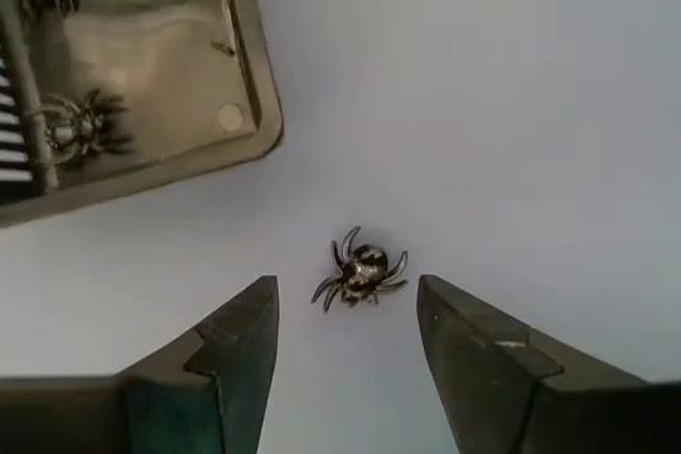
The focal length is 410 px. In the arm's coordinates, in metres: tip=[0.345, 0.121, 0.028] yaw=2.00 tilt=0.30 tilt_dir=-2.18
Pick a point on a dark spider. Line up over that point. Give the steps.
Dark spider: pixel (361, 270)
Where the gripper would land: (359, 272)
Offset right in the picture ≈ 0.001 m
Offset up in the picture ≈ 0.000 m
Picture right, in the arm's axes = (cos(yaw), sin(yaw)) = (cos(2.00), sin(2.00)) = (-0.416, 0.909)
Picture up, in the arm's axes = (-sin(yaw), cos(yaw)) = (-0.909, -0.416)
Move = offset right · picture right + offset up · picture up = 0.001 · (-0.416, 0.909) + 0.000 · (-0.909, -0.416) = (0.000, 0.001) m
Target = tip + move = (0.345, 0.121) + (0.000, 0.001) = (0.345, 0.122) m
Distance to move = √(0.000² + 0.001²) = 0.001 m
Already lined up (within 0.02 m)? 0.001 < 0.02, so yes
